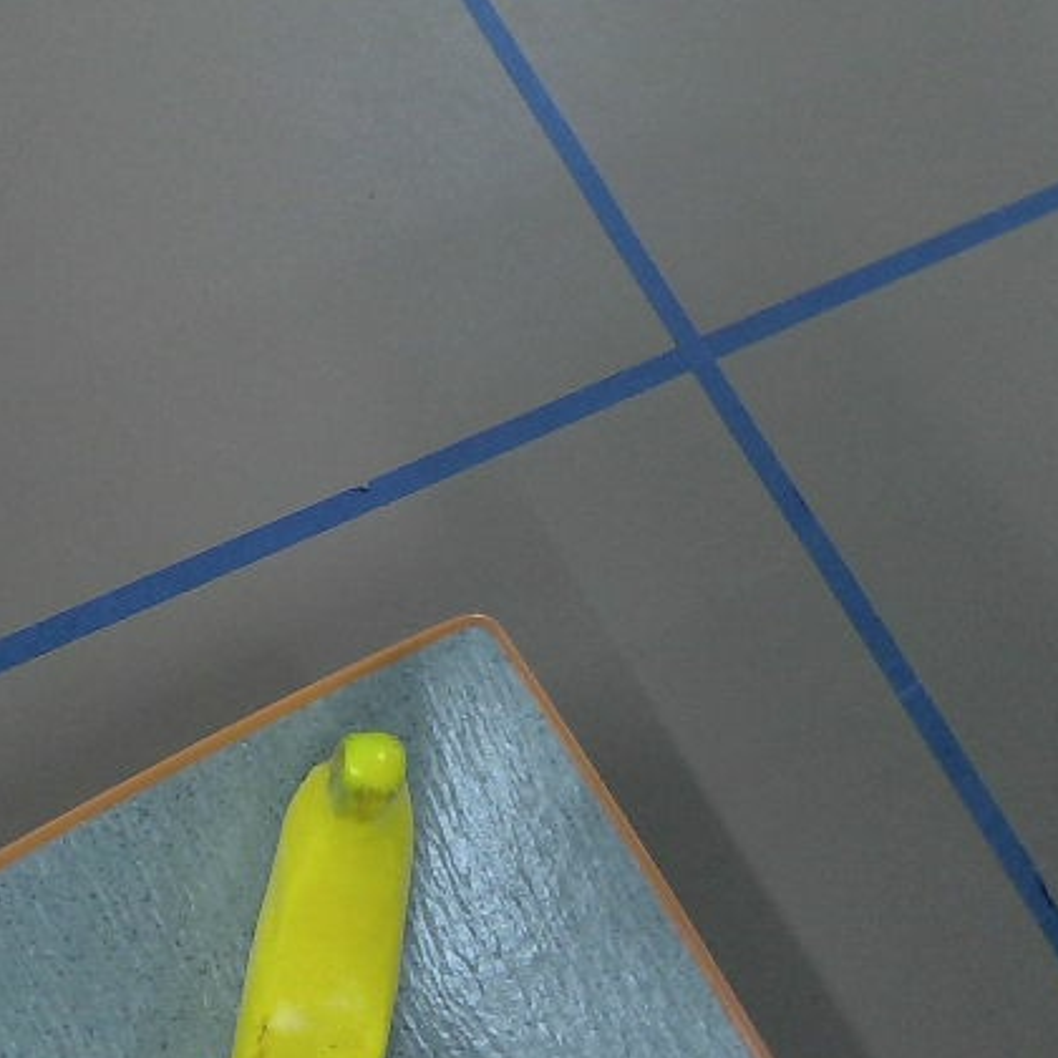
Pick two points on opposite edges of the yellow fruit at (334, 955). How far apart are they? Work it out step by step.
True size ≈ 3.4 cm
Edges: (255, 942), (399, 967)
Size in pixels = √((399 − 255)² + (967 − 942)²) = 146 px
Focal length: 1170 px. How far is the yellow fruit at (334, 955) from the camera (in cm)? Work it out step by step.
Depth = focal length × true size / size in pixels = 1170 × 3.4 / 146 = 27.2 cm
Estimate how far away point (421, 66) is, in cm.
45.1
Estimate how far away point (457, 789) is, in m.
0.313
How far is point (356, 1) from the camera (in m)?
0.457
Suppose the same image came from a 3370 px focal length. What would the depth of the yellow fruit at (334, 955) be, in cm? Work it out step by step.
Depth = focal length × true size / size in pixels = 3370 × 3.4 / 146 = 78.5 cm
